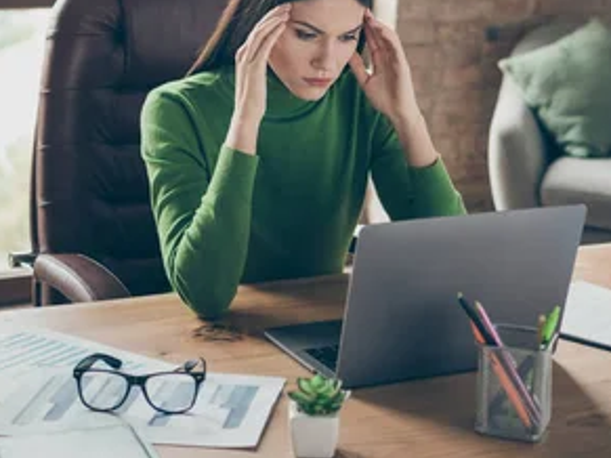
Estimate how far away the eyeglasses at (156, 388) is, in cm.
149.5
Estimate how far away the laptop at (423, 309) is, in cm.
154.5
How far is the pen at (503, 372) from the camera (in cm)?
142.6
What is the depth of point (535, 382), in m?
1.430
